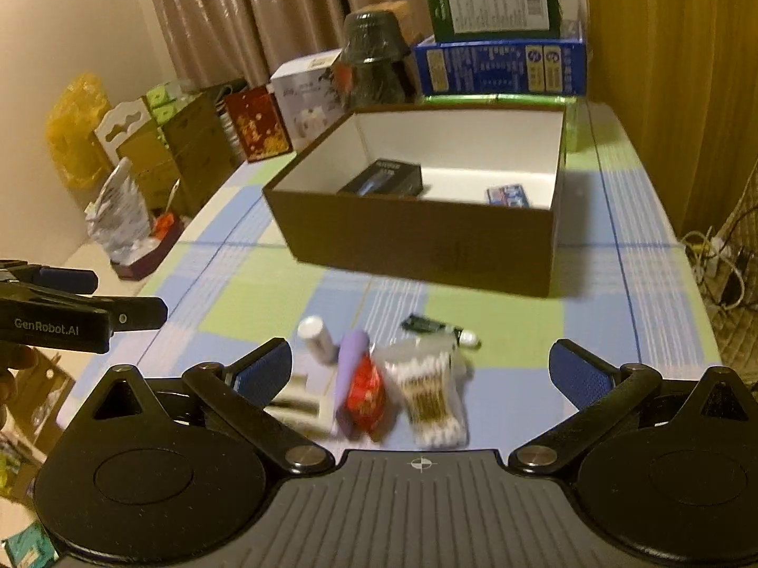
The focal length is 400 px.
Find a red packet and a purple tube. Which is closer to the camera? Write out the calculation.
Red packet: pixel (367, 395), depth ≈ 30.8 cm
Purple tube: pixel (356, 340), depth ≈ 37.3 cm
Compare the depths: 30.8 < 37.3
Closer: red packet
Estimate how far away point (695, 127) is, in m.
0.736
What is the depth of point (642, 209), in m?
0.483
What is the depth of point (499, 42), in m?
0.547
